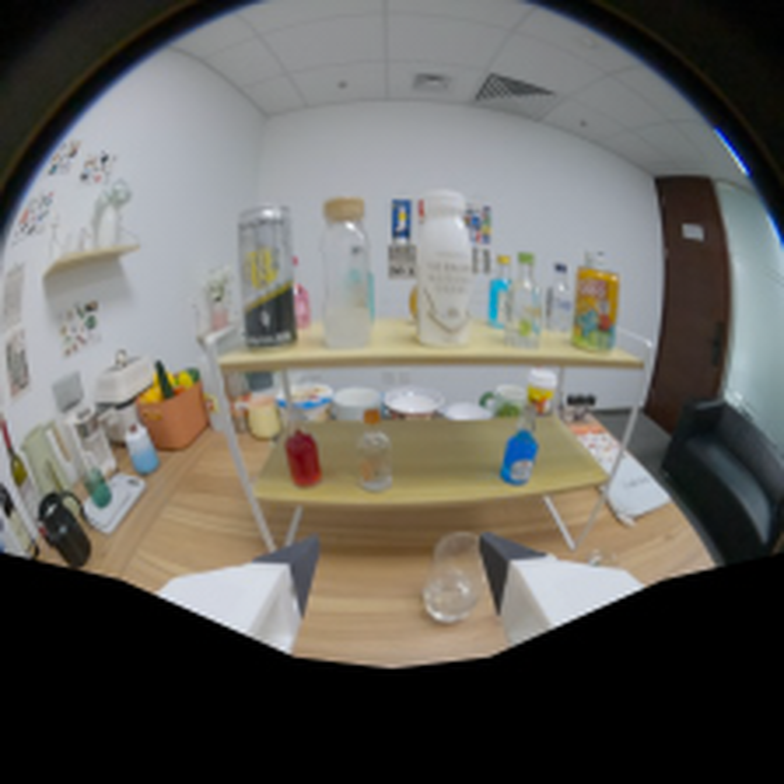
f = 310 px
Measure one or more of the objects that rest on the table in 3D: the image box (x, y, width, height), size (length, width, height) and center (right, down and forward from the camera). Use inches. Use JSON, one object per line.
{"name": "clear glass cup", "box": [424, 532, 62, 91], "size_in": [2.7, 2.6, 5.2], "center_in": [2.9, 9.2, 12.1]}

